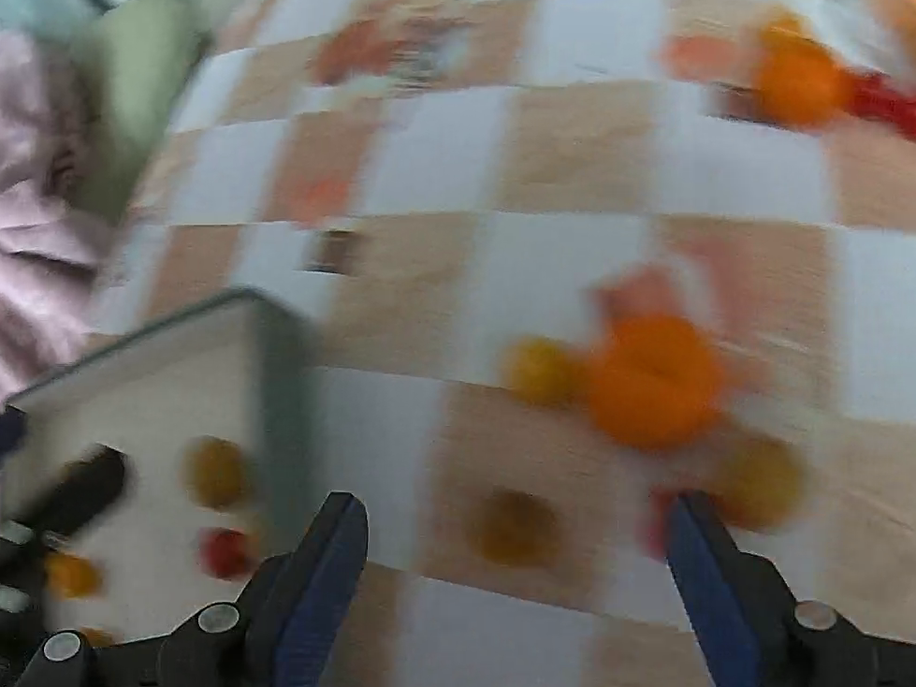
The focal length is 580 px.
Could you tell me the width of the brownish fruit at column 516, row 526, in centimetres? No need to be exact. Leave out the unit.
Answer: 3
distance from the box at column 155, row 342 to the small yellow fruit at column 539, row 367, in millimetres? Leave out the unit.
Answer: 160
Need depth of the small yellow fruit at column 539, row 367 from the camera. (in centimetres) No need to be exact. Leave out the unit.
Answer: 18
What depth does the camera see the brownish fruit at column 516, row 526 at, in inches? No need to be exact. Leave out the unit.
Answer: 7
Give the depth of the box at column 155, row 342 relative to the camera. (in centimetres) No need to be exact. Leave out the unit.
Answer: 21
